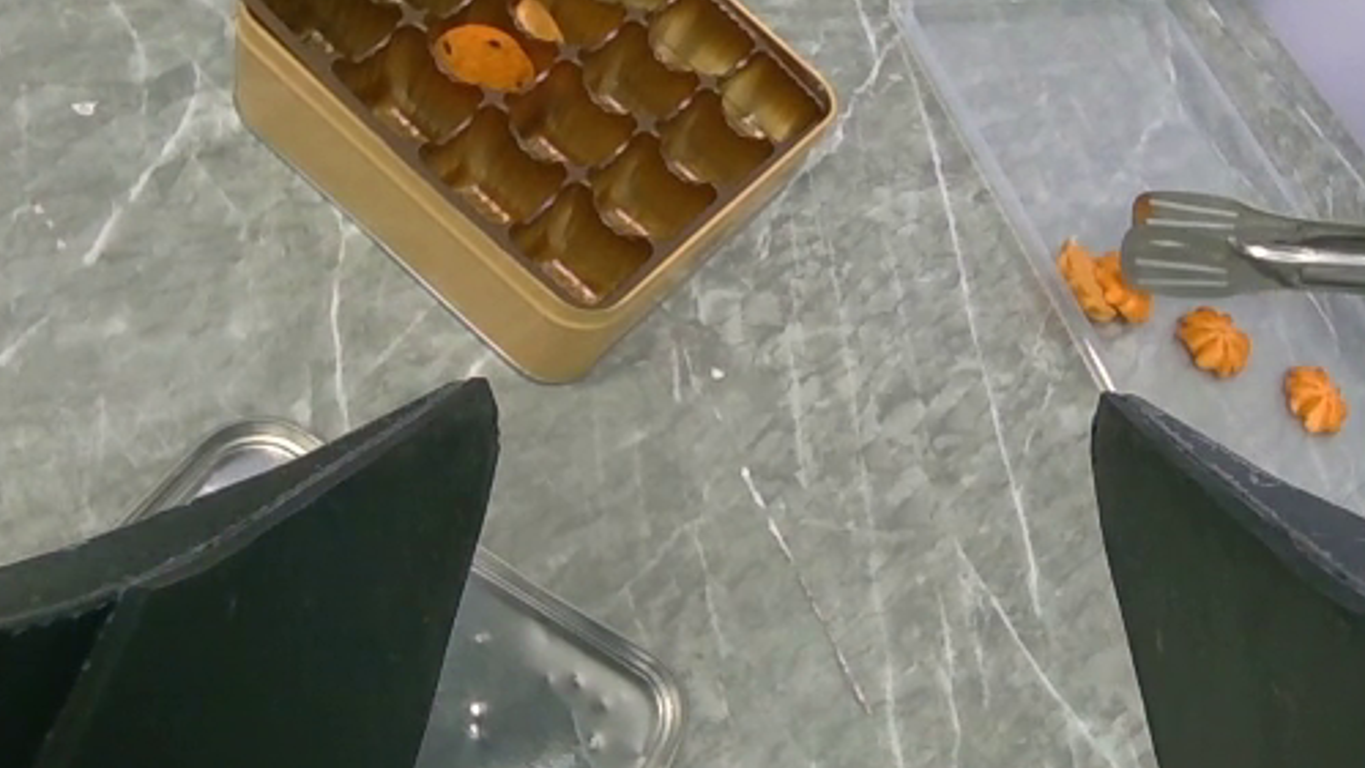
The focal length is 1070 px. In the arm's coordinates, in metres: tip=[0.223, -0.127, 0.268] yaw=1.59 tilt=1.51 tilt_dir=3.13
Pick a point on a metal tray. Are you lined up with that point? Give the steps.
Metal tray: pixel (548, 750)
Going straight down, the gripper lands at: (466, 759)
Offset right in the picture ~ 0.025 m
Offset up in the picture ~ 0.006 m
Picture right, in the arm's axes = (cos(yaw), sin(yaw)) = (cos(1.59), sin(1.59)) = (-0.019, 1.000)
Picture up, in the arm's axes = (-sin(yaw), cos(yaw)) = (-1.000, -0.019)
Move = offset right * picture right + offset up * picture up = 0.025 * (-0.019, 1.000) + 0.006 * (-1.000, -0.019) = (-0.006, 0.025) m
Target = tip + move = (0.223, -0.127) + (-0.006, 0.025) = (0.217, -0.102) m
Distance to move = sqrt((-0.006)**2 + 0.025**2) = 0.026 m
Lined up (within 0.02 m)? 0.026 >= 0.02, so no
